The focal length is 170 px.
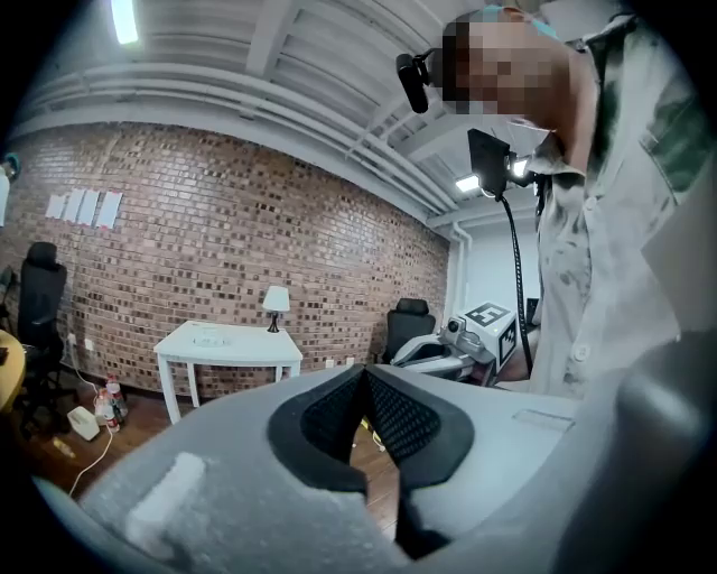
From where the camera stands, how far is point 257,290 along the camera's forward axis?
1.236m

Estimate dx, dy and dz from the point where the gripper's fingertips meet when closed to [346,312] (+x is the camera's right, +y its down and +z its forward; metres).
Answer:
(-0.140, 0.228, 1.616)

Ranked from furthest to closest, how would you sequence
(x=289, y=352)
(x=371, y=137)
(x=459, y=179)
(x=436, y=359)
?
(x=459, y=179)
(x=371, y=137)
(x=289, y=352)
(x=436, y=359)

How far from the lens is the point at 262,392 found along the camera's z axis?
0.231 ft

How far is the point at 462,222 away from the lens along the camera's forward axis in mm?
2226

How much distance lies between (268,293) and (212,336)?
1.762ft

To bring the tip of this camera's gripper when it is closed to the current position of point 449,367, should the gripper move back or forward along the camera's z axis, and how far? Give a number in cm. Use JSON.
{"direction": "forward", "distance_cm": 7.5}

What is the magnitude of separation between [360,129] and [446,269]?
2.579m

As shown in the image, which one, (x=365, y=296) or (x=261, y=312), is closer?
(x=261, y=312)

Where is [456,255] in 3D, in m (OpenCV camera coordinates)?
(1.770, -0.549, 2.819)

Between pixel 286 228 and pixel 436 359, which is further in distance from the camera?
pixel 286 228

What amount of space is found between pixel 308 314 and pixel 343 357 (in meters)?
0.619

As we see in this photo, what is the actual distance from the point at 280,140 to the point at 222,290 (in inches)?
56.62

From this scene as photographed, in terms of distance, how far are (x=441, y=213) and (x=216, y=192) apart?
107.90 inches

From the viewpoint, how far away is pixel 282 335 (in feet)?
3.862

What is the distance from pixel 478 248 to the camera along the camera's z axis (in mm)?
2330

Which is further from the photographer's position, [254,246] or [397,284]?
[397,284]

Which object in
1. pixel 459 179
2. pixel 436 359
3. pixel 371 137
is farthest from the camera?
pixel 459 179

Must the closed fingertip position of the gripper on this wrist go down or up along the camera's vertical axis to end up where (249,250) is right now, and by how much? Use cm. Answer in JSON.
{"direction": "up", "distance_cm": 32.7}

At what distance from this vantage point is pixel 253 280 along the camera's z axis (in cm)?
121.8

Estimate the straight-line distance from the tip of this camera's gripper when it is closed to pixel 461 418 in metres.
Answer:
0.065

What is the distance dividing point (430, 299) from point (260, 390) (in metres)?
2.804

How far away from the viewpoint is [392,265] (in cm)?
207.4

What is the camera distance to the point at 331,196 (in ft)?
5.142

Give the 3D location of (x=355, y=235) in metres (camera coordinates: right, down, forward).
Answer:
(-0.041, -0.522, 1.751)

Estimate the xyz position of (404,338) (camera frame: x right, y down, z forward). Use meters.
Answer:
(0.463, 0.540, 1.648)

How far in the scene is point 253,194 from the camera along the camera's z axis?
45.96 inches
